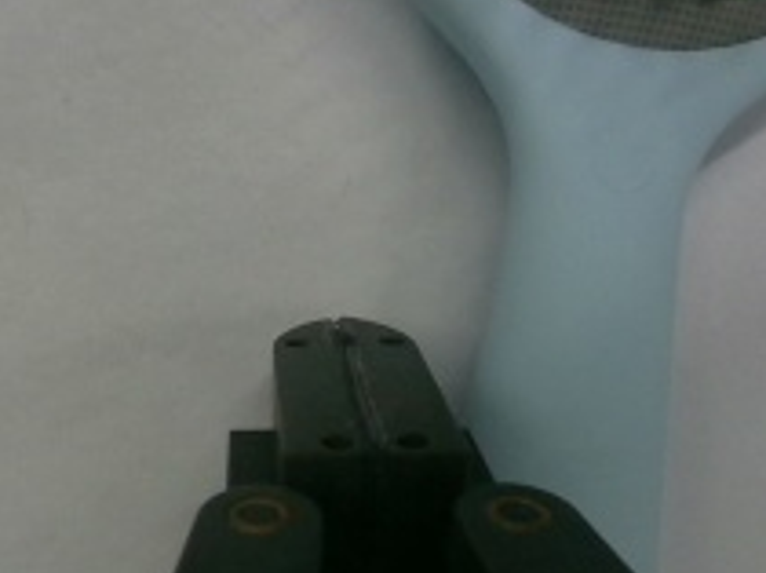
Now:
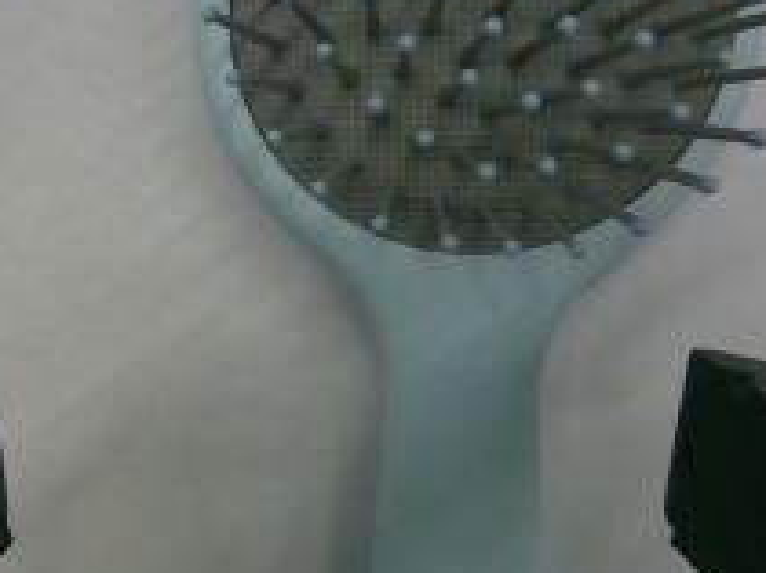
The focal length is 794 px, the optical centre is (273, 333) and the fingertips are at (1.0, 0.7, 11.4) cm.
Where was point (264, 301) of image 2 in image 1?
[389, 135]
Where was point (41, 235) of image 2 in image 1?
[156, 60]
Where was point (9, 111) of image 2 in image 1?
out of view
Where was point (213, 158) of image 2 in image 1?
out of view
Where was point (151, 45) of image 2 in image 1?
out of view
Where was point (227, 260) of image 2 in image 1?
[354, 90]
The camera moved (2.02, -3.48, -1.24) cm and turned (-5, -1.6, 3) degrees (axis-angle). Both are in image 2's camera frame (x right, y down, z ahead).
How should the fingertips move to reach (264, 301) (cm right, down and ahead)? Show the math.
Match in image 1: (389, 135)
Lens distortion: small
With the camera's turn undone = (389, 135) rotated by (5, 1.6, -3) degrees = (402, 52)
Shift in y = 52 - 301 = -249 px
Pixels from centre = 52 - 333 = -281 px
Depth = (focal length × move down - pixels from centre × move ahead) / shift = (794 × (-3.48) - (-281) × (-1.24)) / (-249) = (-2763.12 - 348.44) / (-249) = -3111.56 / (-249) = 12.5 cm
Right of the camera = (x - centre x) × depth / focal length = (264 - 273) × 12.5 / 794 = -0.1 cm
Down from the camera = (y - centre y) × depth / focal length = (301 - 333) × 12.5 / 794 = -0.5 cm
From the fingertips = (right, down, depth) - fingertips = (-0.1, -0.5, 12.5) - (1.0, 0.7, 11.4) = (-1.1, -1.2, 1.1) cm
If I closed now, would that point be between the fingertips? maybe
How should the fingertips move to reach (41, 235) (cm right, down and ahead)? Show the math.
Match in image 1: (156, 60)
Lens distortion: small
With the camera's turn undone = (156, 60) rotated by (5, 1.6, -3) degrees = (159, -13)
Shift in y = -13 - 235 = -248 px
Pixels from centre = -13 - 333 = -346 px
Depth = (focal length × move down - pixels from centre × move ahead) / shift = (794 × (-3.48) - (-346) × (-1.24)) / (-248) = (-2763.12 - 429.04) / (-248) = -3192.16 / (-248) = 12.9 cm
Right of the camera = (x - centre x) × depth / focal length = (41 - 273) × 12.9 / 794 = -3.8 cm
Down from the camera = (y - centre y) × depth / focal length = (235 - 333) × 12.9 / 794 = -1.6 cm
From the fingertips = (right, down, depth) - fingertips = (-3.8, -1.6, 12.9) - (1.0, 0.7, 11.4) = (-4.8, -2.3, 1.5) cm
If I closed now, would that point be between the fingertips? no
